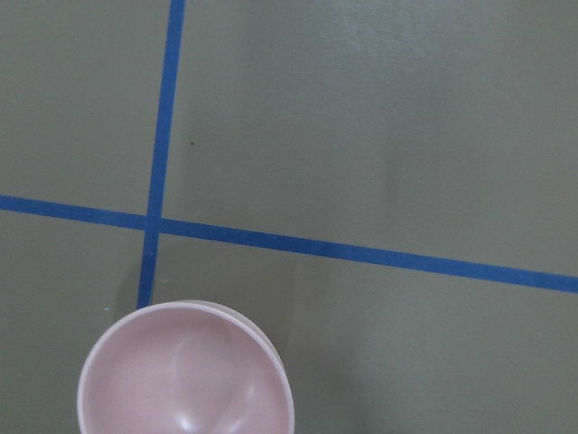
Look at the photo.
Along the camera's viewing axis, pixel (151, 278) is 0.291 m out.
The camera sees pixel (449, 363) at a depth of 0.282 m.
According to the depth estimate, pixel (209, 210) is 0.285 m from the camera.
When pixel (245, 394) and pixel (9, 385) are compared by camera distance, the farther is pixel (9, 385).
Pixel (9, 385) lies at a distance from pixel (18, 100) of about 0.205 m.
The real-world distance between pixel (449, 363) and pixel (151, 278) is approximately 0.212 m.
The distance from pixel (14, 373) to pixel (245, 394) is 0.179 m.
